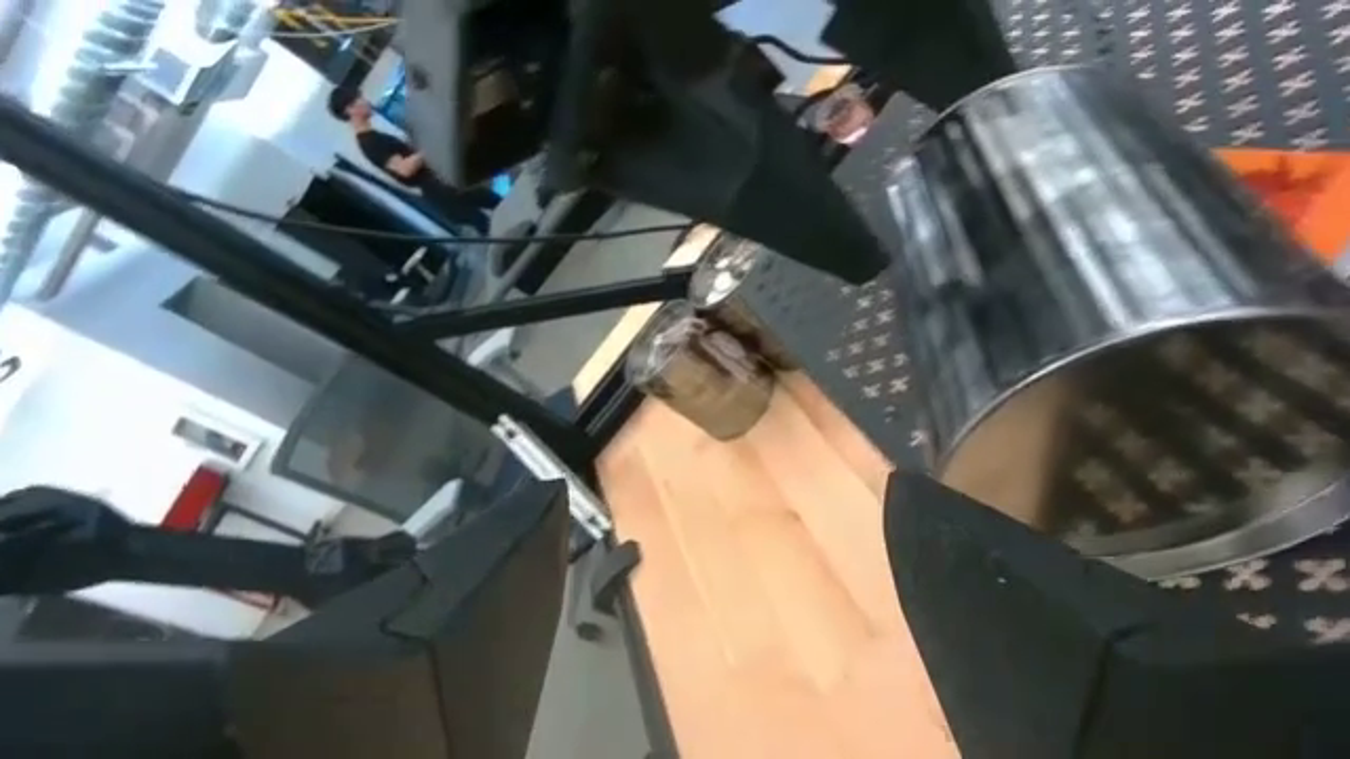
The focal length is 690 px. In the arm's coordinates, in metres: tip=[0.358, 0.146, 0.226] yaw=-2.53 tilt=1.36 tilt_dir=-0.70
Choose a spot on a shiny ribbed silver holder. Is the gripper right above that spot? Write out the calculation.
Shiny ribbed silver holder: pixel (1127, 319)
Going straight down, the gripper lands: below the image
Error right in the image ≈ 0.058 m
Error up in the image ≈ 0.014 m
Image right, in the arm's axes = (cos(yaw), sin(yaw)) = (cos(-2.53), sin(-2.53)) = (-0.819, -0.574)
Image up, in the arm's axes = (-sin(yaw), cos(yaw)) = (0.574, -0.819)
Move = error right × image right + error up × image up = 0.058 × (-0.819, -0.574) + 0.014 × (0.574, -0.819) = (-0.039, -0.045) m
Target = tip + move = (0.358, 0.146) + (-0.039, -0.045) = (0.319, 0.101) m
Distance to move = √((-0.039)² + (-0.045)²) = 0.060 m
Lined up (within 0.02 m)? 0.060 ≥ 0.02, so no
